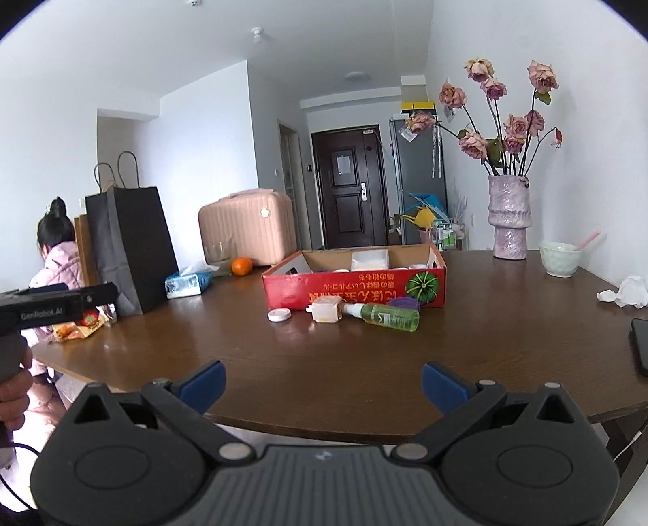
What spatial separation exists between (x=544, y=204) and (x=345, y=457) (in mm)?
1100

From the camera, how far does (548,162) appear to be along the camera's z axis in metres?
0.70

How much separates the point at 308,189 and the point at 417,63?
2596mm

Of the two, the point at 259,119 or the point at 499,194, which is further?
the point at 259,119

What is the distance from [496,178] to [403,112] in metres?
2.94

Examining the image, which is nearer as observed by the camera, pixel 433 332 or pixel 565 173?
pixel 433 332

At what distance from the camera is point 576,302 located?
40.7 cm

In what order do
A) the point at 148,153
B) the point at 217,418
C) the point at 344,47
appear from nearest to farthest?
1. the point at 217,418
2. the point at 344,47
3. the point at 148,153

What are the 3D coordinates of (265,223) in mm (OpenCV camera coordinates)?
(-184, -208, 884)

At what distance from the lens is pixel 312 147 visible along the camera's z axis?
15.718 feet

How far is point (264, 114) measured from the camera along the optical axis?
120.32 inches

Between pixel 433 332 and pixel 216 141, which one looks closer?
pixel 433 332

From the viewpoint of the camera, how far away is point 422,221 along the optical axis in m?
2.80

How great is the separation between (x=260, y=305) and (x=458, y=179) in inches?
92.30

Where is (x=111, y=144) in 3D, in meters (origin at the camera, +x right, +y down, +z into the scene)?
(-2.740, -1.887, 2.766)

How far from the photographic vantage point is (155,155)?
3103mm

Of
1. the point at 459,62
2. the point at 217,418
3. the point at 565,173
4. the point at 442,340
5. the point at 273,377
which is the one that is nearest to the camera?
the point at 217,418

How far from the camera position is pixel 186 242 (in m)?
3.37

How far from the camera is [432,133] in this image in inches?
110.60

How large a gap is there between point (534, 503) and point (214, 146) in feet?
11.70

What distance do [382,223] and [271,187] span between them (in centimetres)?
229.2

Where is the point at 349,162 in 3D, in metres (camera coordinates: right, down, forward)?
(0.394, -2.200, 4.746)

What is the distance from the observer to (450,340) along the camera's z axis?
37.4 cm
